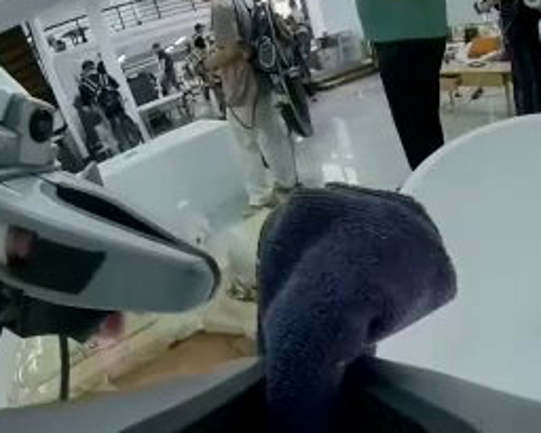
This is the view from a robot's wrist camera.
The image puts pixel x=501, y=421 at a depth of 5.2 centimetres.
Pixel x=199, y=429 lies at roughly 6.7 centimetres from the camera.
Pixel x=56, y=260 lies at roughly 11.2 centimetres from the camera.
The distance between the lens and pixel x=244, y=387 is 8.3 centimetres.
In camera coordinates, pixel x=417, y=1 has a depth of 93.8 centimetres.
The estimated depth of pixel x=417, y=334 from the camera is 74.4 centimetres.
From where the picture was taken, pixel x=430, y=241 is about 9.3 centimetres away.
